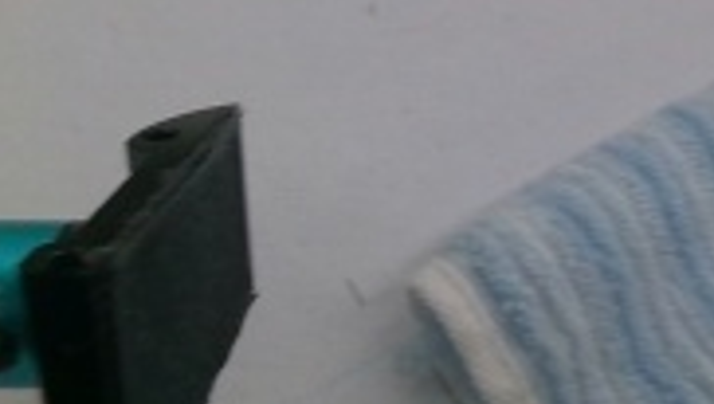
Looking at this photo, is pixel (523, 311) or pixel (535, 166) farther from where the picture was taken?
Pixel (535, 166)

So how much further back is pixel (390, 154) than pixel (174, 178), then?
Roughly 8.5 cm

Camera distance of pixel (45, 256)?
Roughly 7.2 cm

